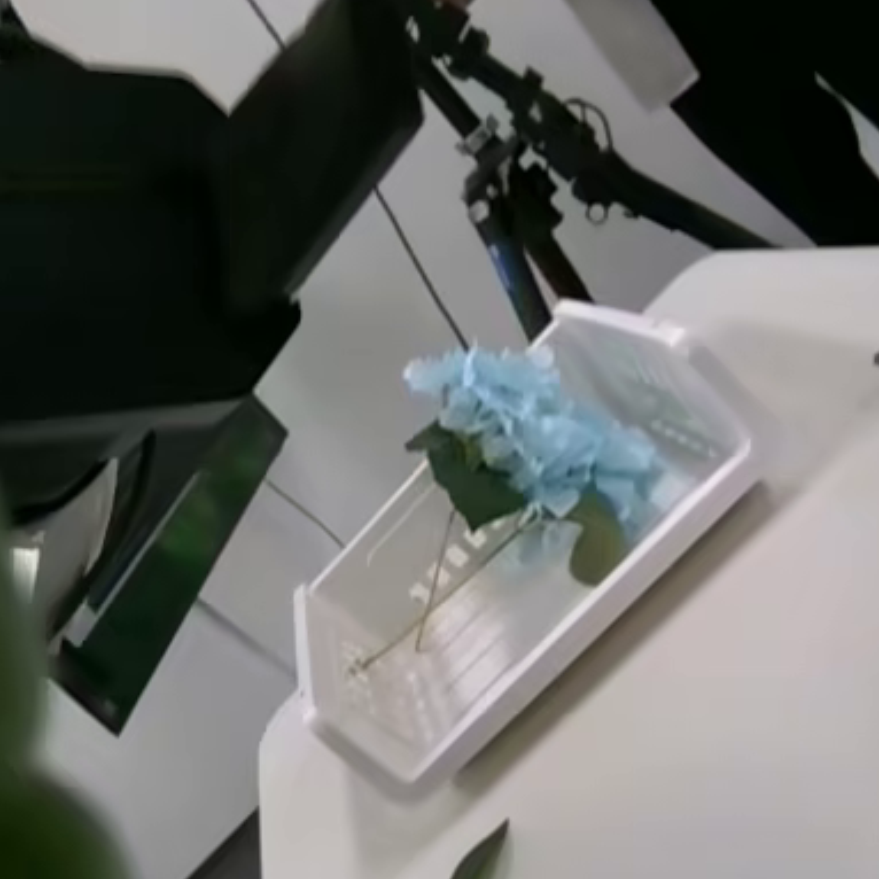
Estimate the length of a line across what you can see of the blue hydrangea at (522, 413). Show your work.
Physical span ≈ 18.9 cm
Opposite edges: (454, 353), (643, 520)
Span in pixels = √((643 − 454)² + (520 − 353)²) = 252 px
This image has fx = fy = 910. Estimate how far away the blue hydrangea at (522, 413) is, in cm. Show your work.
Depth = focal length × physical span ÷ span in pixels = 910 × 18.9 ÷ 252 = 68.2 cm
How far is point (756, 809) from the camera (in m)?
0.440
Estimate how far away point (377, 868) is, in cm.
67.1
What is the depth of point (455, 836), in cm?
61.9
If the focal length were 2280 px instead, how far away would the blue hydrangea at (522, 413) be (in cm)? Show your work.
Depth = focal length × physical span ÷ span in pixels = 2280 × 18.9 ÷ 252 = 171.0 cm
